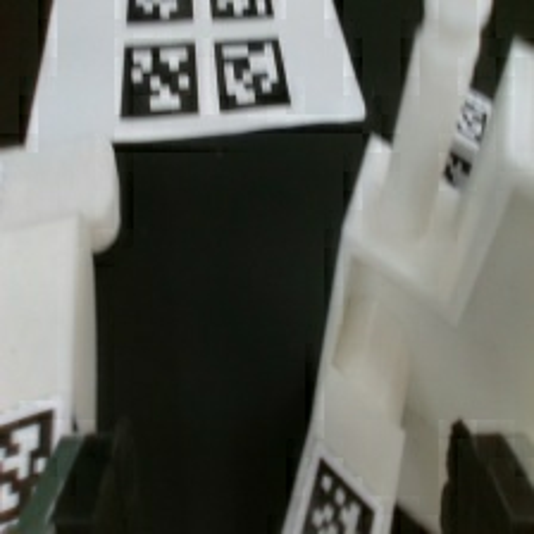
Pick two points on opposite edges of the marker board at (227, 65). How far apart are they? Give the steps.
Actual size ≈ 20.5 cm
Opposite edges: (43, 74), (348, 60)
Apparent size = √((348 - 43)² + (74 - 60)²) = 305 px
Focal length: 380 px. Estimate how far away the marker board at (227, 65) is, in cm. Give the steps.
Distance = focal length × actual size / apparent size = 380 × 20.5 / 305 = 25.5 cm
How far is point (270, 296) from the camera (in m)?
0.19
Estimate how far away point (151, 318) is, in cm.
17.8
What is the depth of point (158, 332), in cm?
17.5
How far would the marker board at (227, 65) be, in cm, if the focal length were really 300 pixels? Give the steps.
Distance = focal length × actual size / apparent size = 300 × 20.5 / 305 = 20.2 cm
